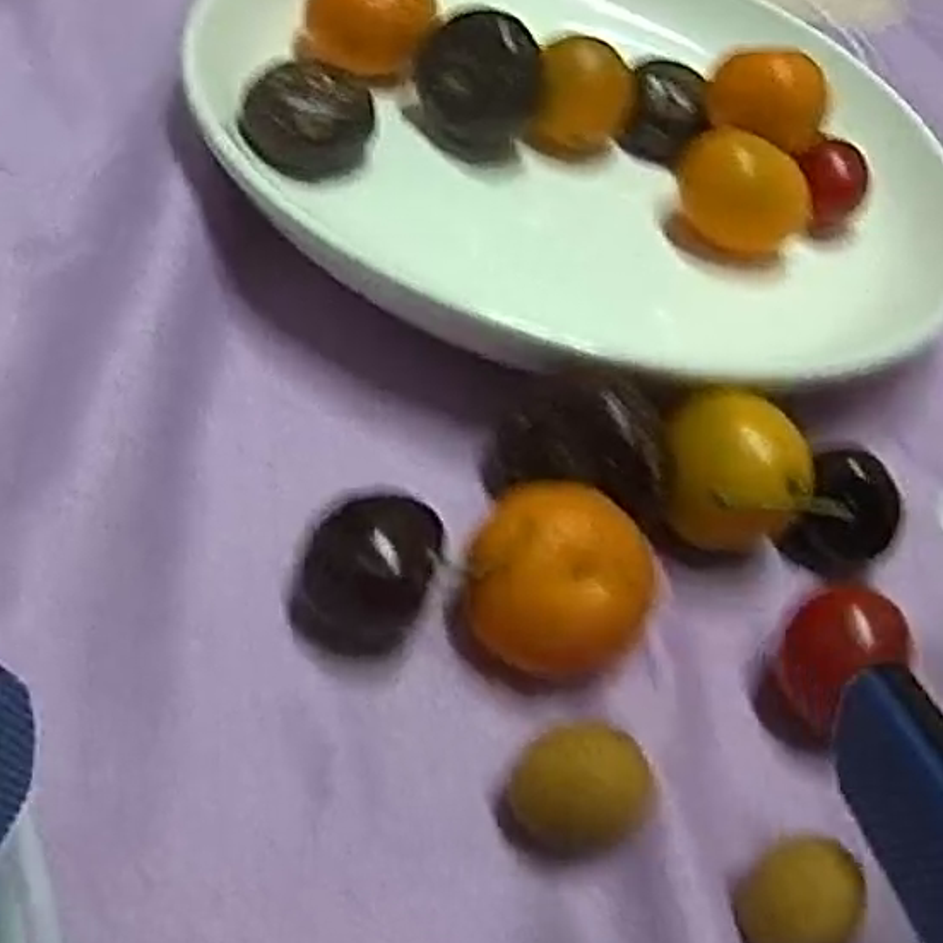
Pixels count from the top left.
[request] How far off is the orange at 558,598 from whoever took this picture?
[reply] 19.1 centimetres
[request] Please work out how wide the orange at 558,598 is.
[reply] 3.7 centimetres
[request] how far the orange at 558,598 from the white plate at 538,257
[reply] 12.8 centimetres
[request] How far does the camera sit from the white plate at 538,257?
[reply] 29.5 centimetres
